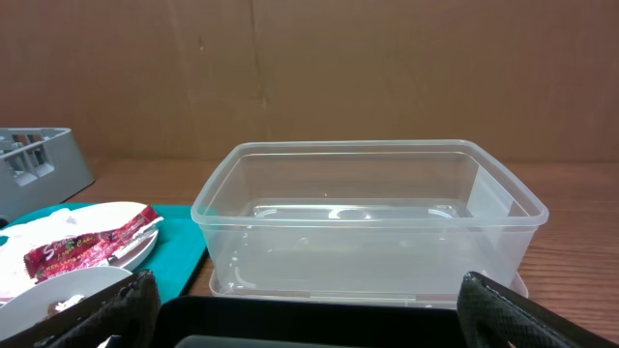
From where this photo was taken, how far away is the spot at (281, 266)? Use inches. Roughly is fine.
12 inches
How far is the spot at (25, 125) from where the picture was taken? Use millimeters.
697 millimeters
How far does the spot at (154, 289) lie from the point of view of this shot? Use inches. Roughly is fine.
4 inches
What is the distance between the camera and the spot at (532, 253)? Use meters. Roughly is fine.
0.37 meters
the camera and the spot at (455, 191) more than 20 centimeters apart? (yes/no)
Yes
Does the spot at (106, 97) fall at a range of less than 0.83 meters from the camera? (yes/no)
Yes
